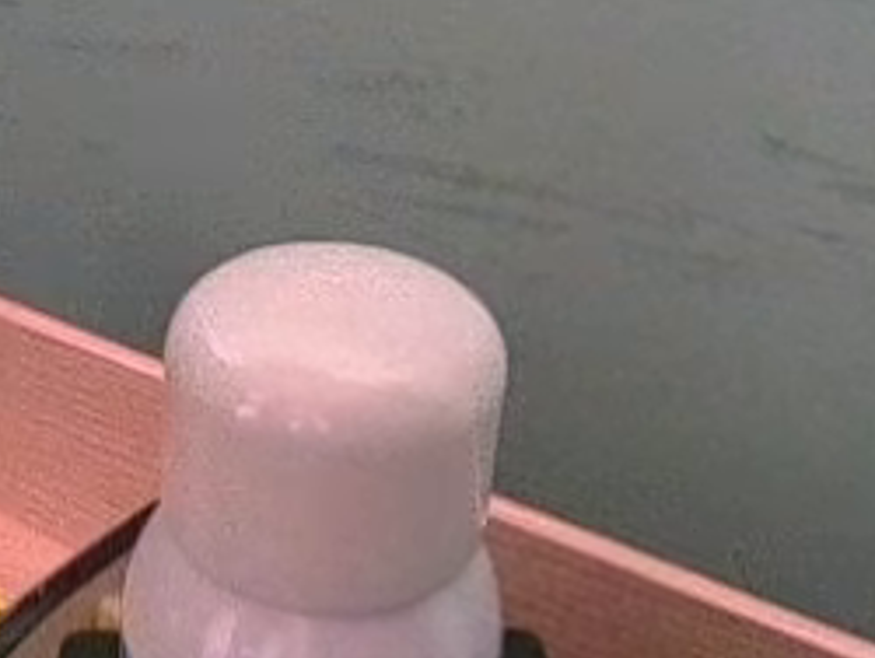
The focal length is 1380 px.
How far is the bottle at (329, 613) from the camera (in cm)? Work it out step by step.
Physical size ≈ 3.9 cm
Endpoints: (124, 610), (502, 616)
Size in pixels = sqrt((502 - 124)^2 + (616 - 610)^2) = 378 px
Distance = focal length * physical size / size in pixels = 1380 * 3.9 / 378 = 14.2 cm
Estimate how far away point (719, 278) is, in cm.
30.0
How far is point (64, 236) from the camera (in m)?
0.397
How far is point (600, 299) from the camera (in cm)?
31.7
